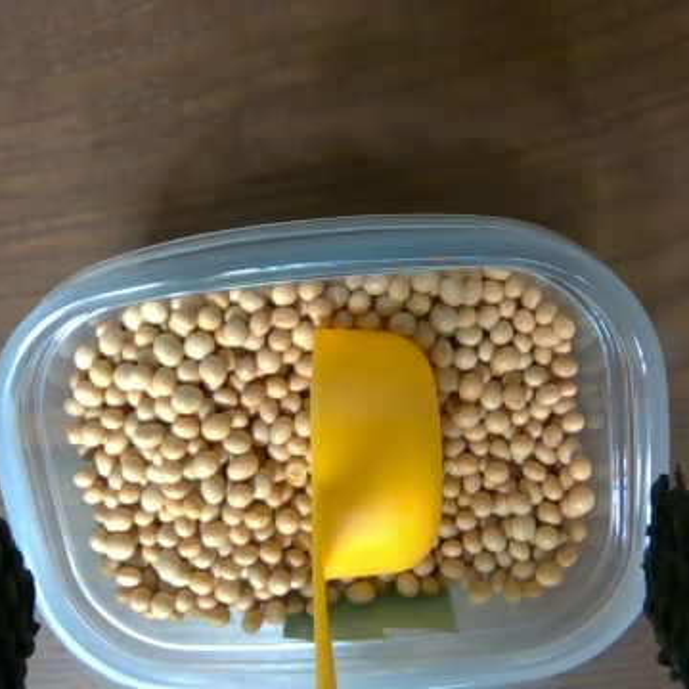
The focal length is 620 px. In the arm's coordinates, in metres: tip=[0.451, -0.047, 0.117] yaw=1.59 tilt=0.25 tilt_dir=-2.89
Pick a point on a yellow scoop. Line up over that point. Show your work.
Yellow scoop: pixel (374, 418)
Where the gripper would land: (329, 447)
Gap right in the image ≈ 0.010 m
Gap up in the image ≈ 0.006 m
Image right, in the arm's axes = (cos(yaw), sin(yaw)) = (cos(1.59), sin(1.59)) = (-0.019, 1.000)
Image up, in the arm's axes = (-sin(yaw), cos(yaw)) = (-1.000, -0.019)
Move = gap right · image right + gap up · image up = 0.010 · (-0.019, 1.000) + 0.006 · (-1.000, -0.019) = (-0.006, 0.010) m
Goal = tip + move = (0.451, -0.047) + (-0.006, 0.010) = (0.445, -0.037) m
Distance to move = √((-0.006)² + 0.010²) = 0.012 m
Lined up before moving (within 0.02 m)? 0.012 < 0.02, so yes
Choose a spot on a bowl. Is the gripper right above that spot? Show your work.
Bowl: pixel (515, 642)
Where the gripper would land: (329, 447)
Gap right in the image ≈ 0.049 m
Gap up in the image ≈ -0.056 m
Image right, in the arm's axes = (cos(yaw), sin(yaw)) = (cos(1.59), sin(1.59)) = (-0.019, 1.000)
Image up, in the arm's axes = (-sin(yaw), cos(yaw)) = (-1.000, -0.019)
Move = gap right · image right + gap up · image up = 0.049 · (-0.019, 1.000) + (-0.056) · (-1.000, -0.019) = (0.055, 0.050) m
Goal = tip + move = (0.451, -0.047) + (0.055, 0.050) = (0.506, 0.003) m
Distance to move = √(0.055² + 0.050²) = 0.074 m
Lined up (within 0.02 m)? 0.074 ≥ 0.02, so no
